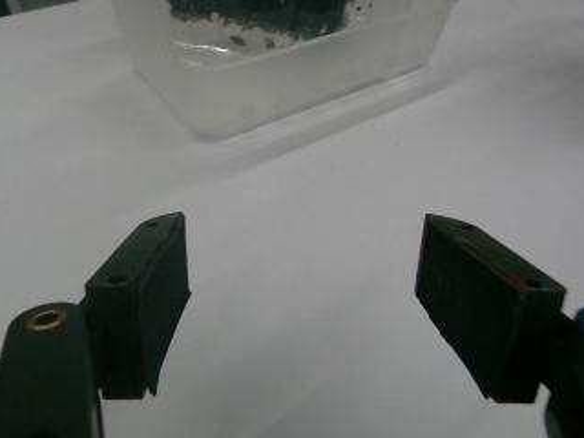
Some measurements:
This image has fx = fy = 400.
> Is point (537, 261) nearer the camera than point (581, 139), or is it the reverse?
Point (537, 261)
> What depth does the camera see point (362, 375) at?
About 15.6 cm
> Distance of point (506, 159) relative to point (440, 163)?
About 4.4 cm
> I want to know how far point (440, 163) is from the camera.
About 24.9 cm
> In terms of depth, which comes first from the camera: point (289, 201) or point (506, 159)?
Point (289, 201)
> Estimate depth: point (108, 35).
About 33.4 cm
> Find the distance between point (289, 201) and point (581, 139).
About 21.0 cm
